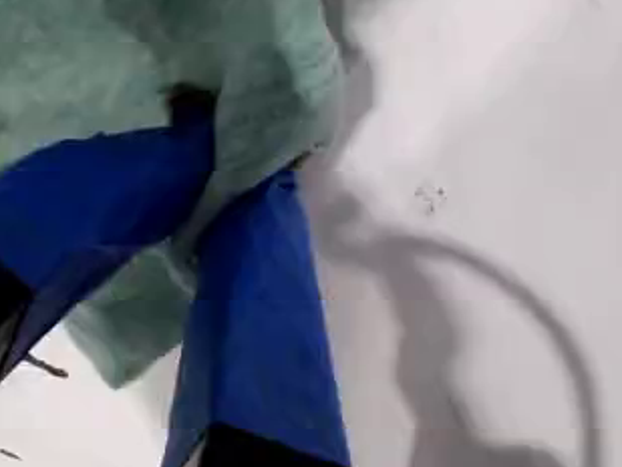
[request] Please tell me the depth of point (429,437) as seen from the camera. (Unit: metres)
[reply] 0.245
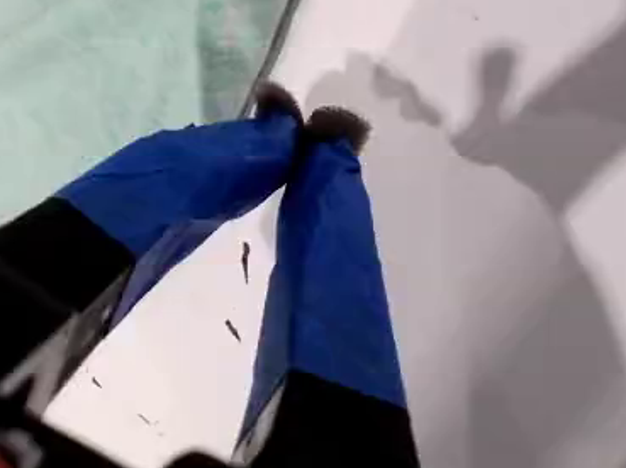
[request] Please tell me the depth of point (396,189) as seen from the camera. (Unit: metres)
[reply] 0.185
